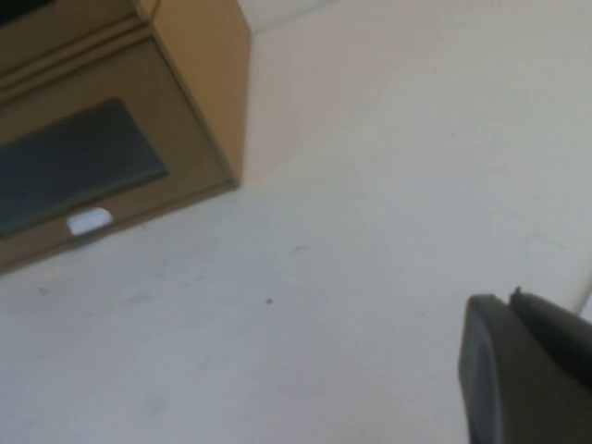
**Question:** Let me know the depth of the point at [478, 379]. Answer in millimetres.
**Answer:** It's 105 millimetres away.

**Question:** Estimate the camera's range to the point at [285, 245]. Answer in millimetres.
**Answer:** Looks like 396 millimetres.

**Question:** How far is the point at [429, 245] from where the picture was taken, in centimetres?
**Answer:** I'd say 33.9 centimetres.

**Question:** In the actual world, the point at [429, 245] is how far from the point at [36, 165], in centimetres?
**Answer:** That's roughly 33.1 centimetres.

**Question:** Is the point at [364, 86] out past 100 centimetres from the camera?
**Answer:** no

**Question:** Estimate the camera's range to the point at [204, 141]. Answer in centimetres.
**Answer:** Roughly 44.5 centimetres from the viewpoint.

